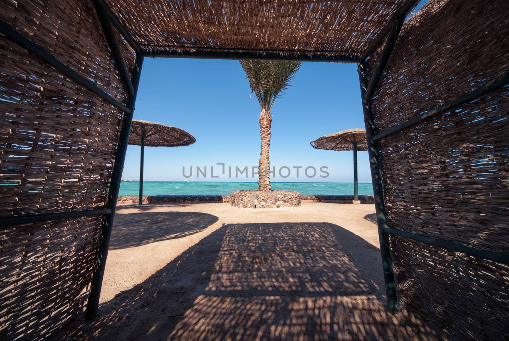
Please estimate how far the spot at [508, 202] lies from the spot at [39, 90]. In feet, please. No need to be exact. Leave out the unit.
9

What depth does the camera see the metal support pole at pixel [113, 196] at in feet? No need to be exact. Leave out the unit.
6

Range to the spot at [386, 67] in feet? No need to be exact. Leave out the unit.
6

At what distance from the camera does the spot at [39, 90] appear in feet? No need to be exact. Leave out the unit.
5

